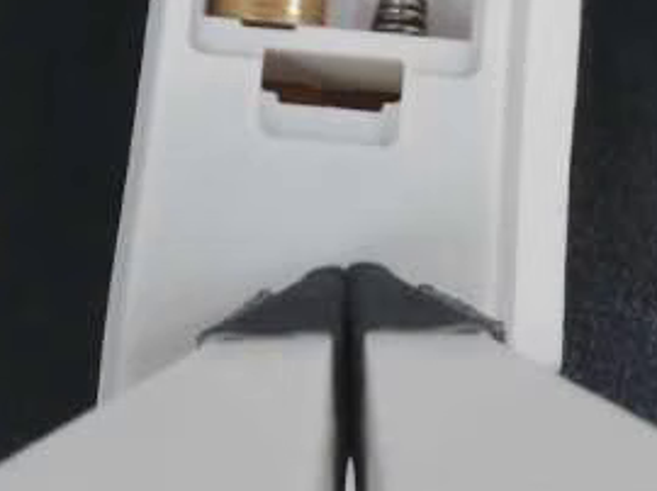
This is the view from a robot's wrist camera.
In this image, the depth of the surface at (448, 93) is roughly 0.163m.
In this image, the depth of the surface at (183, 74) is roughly 0.161m.
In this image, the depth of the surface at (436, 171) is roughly 0.162m.
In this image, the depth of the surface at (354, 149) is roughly 0.161m.
